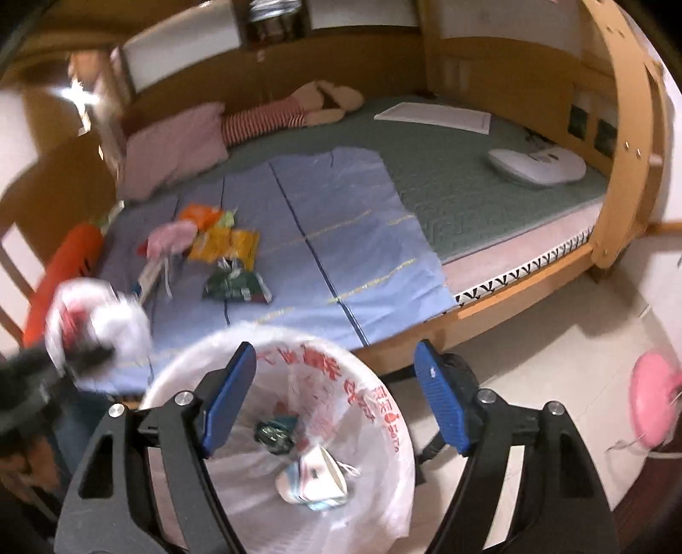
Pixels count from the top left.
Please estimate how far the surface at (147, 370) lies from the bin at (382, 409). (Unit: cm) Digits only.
37.1
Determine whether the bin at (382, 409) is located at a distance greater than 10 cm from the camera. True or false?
true
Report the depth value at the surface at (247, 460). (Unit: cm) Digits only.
31.0
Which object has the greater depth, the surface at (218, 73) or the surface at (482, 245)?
surface at (218, 73)
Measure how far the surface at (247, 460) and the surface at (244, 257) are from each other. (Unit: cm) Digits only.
32.9
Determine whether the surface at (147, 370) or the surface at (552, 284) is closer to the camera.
surface at (147, 370)
